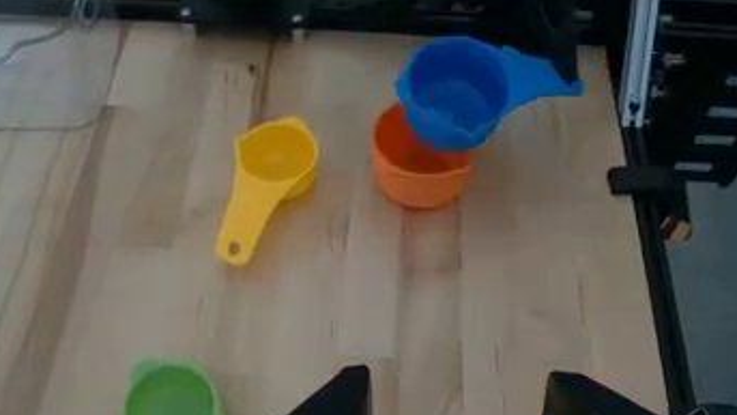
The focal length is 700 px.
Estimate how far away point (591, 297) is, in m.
0.555
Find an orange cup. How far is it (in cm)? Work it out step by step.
Pixel: (422, 173)
Edge pixels: (374, 135), (457, 196)
Apparent size = √((457 − 374)² + (196 − 135)²) = 103 px
True size ≈ 8.5 cm
Depth = focal length × true size / apparent size = 700 × 8.5 / 103 = 57.8 cm
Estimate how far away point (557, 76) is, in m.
0.540
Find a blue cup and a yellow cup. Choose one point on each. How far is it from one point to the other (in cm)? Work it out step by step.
Blue cup: at (469, 80), depth ≈ 55.0 cm
Yellow cup: at (278, 147), depth ≈ 58.3 cm
Difference across the image ≈ 16.4 cm
Depth difference = 58.3 − 55.0 = 3.3 cm
Distance = √(difference across the image² + depth difference²) = √(16.4² + 3.3²) = 16.7 cm
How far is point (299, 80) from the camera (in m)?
0.664
